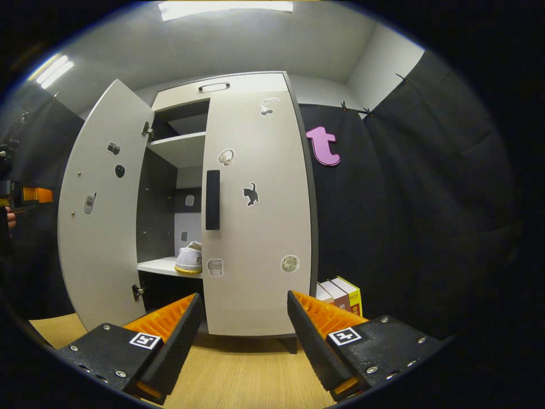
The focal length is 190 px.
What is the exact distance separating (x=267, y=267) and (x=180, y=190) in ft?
1.79

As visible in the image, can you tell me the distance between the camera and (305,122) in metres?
0.98

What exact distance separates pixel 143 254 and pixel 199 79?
0.77m

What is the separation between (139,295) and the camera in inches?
14.24

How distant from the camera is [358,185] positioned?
2.942ft

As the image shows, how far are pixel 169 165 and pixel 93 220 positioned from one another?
0.45 meters

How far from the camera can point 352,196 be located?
88.6cm

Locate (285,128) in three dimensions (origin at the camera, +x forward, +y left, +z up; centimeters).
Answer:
(45.1, -4.4, 23.3)

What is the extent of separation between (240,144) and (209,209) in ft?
0.68

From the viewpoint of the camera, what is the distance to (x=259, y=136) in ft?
1.45

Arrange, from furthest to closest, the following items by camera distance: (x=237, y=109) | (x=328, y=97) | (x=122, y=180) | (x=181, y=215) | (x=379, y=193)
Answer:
1. (x=328, y=97)
2. (x=379, y=193)
3. (x=181, y=215)
4. (x=237, y=109)
5. (x=122, y=180)

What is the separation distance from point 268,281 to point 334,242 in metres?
0.56

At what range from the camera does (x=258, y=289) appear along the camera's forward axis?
1.248 ft

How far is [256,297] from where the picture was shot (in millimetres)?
377

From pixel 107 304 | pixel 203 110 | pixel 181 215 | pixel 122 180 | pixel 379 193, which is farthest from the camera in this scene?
pixel 379 193

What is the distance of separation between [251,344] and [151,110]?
3.258 ft

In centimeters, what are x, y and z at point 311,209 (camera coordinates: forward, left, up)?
(41.4, -9.1, -1.4)

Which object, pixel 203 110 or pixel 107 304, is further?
pixel 203 110

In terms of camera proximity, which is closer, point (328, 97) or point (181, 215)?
point (181, 215)

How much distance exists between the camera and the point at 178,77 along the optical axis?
4.524 ft

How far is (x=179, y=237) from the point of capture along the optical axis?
26.29 inches

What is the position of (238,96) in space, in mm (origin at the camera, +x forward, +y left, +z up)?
(478, 90, 392)
